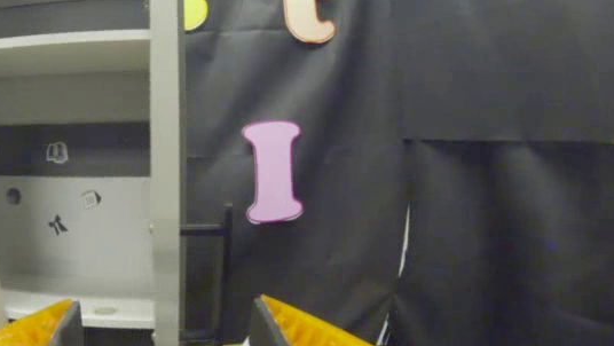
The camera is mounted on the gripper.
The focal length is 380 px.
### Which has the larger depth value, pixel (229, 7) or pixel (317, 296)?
Pixel (317, 296) is the farther one.

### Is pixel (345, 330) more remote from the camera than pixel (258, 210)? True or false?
true

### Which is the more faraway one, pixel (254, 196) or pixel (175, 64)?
Pixel (254, 196) is more distant.

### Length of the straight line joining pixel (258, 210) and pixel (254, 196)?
roughly 4.5 cm

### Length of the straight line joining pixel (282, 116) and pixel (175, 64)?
Roughly 86.6 cm in a straight line.

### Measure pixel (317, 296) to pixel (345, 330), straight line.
I'd say 22.3 cm.

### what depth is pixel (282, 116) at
103.3 cm.

